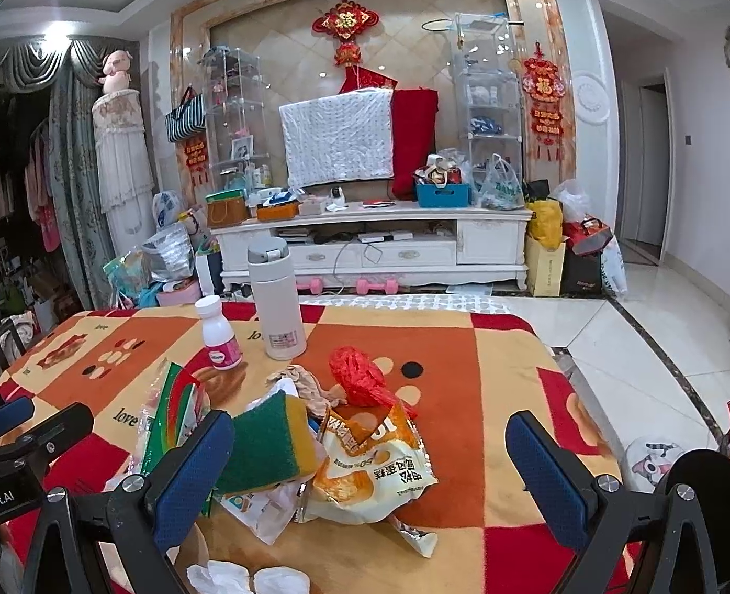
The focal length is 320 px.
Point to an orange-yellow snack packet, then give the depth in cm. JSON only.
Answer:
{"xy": [368, 469], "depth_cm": 23.9}

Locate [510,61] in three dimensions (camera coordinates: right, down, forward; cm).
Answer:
(83.7, -139.7, 137.6)

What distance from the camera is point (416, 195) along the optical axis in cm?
191.4

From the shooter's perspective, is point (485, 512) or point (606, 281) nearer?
point (485, 512)

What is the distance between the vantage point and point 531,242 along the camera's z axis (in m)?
1.663

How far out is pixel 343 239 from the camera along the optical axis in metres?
1.943

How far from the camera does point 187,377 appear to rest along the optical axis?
0.211m

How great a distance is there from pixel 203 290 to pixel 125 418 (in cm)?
194.3

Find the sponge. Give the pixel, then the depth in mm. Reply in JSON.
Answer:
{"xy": [269, 443], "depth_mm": 212}

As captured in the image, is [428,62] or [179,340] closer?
[179,340]

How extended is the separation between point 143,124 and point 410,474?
3.040 m

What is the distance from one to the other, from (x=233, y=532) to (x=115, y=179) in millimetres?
2625

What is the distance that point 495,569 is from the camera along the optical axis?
0.545ft

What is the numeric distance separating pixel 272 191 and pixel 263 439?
6.876ft

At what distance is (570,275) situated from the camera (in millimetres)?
1653

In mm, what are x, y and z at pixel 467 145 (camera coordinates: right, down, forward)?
(587, -885, 1660)

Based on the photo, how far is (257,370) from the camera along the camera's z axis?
44.4cm

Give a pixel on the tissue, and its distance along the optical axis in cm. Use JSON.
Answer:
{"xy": [282, 592], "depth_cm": 14.3}

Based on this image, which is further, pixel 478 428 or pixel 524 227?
pixel 524 227

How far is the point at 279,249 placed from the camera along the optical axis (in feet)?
1.360
